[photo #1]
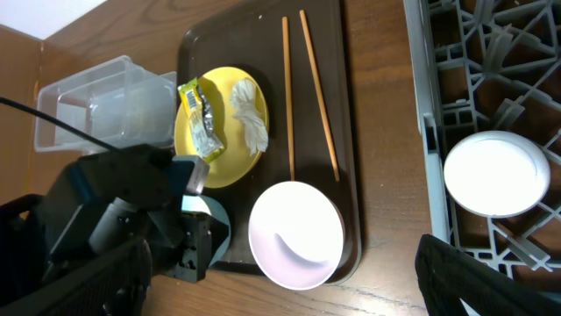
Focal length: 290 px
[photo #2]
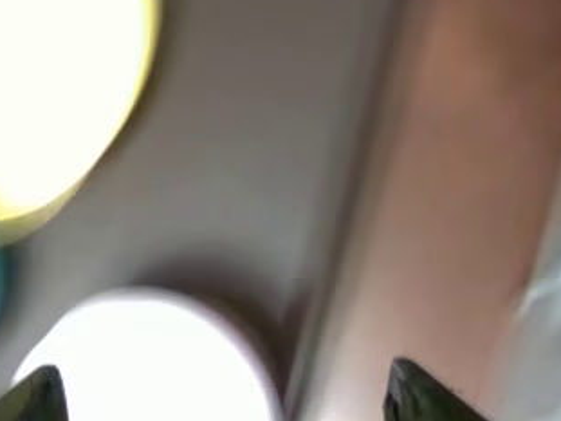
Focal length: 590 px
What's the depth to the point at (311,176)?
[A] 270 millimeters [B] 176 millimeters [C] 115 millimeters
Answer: A
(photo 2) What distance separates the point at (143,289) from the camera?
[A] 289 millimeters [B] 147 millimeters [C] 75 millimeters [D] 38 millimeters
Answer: A
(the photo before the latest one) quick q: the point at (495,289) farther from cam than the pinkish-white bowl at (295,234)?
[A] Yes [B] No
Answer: B
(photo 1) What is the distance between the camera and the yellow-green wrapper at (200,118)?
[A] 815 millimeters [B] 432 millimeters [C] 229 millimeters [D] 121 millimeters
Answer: B
